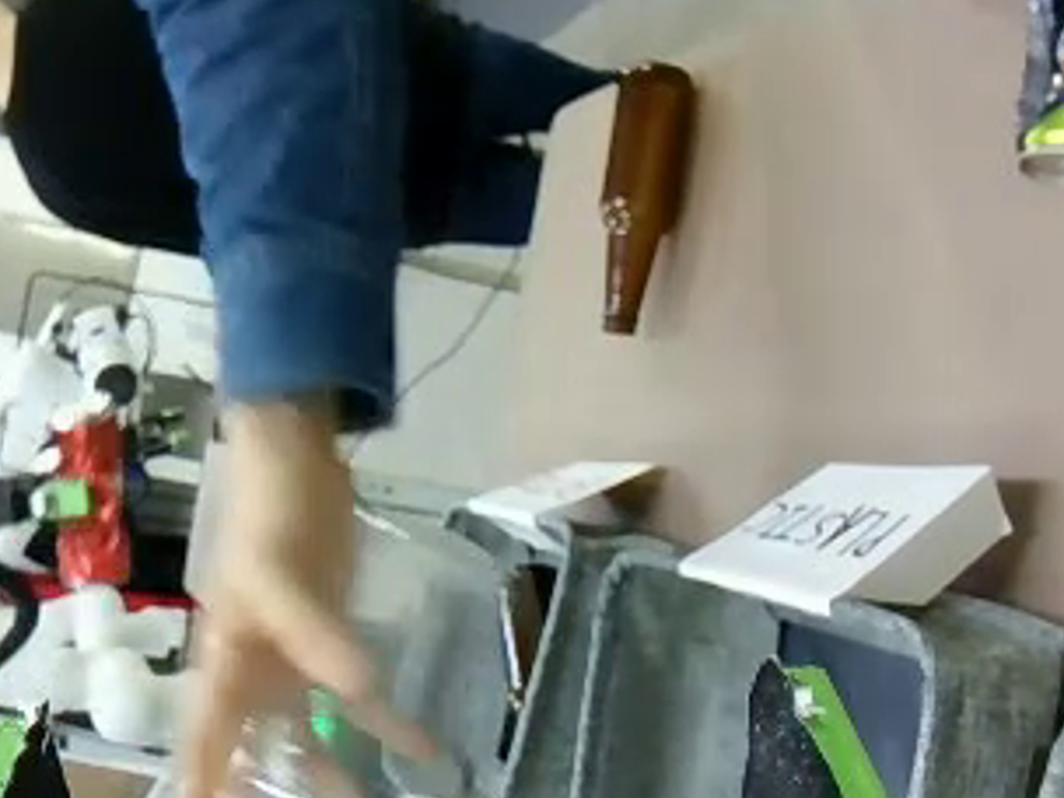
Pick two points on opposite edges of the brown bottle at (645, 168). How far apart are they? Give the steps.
Actual size ≈ 19.3 cm
Opposite edges: (620, 335), (661, 68)
Size in pixels = √((661 − 620)² + (335 − 68)²) = 270 px
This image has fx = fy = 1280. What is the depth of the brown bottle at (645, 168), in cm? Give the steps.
Distance from the camera = focal length × actual size / size in pixels = 1280 × 19.3 / 270 = 91.5 cm
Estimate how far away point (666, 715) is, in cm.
67.8
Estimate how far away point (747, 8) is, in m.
2.58
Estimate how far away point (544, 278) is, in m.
1.11
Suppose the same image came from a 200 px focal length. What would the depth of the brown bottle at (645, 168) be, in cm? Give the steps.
Distance from the camera = focal length × actual size / size in pixels = 200 × 19.3 / 270 = 14.3 cm
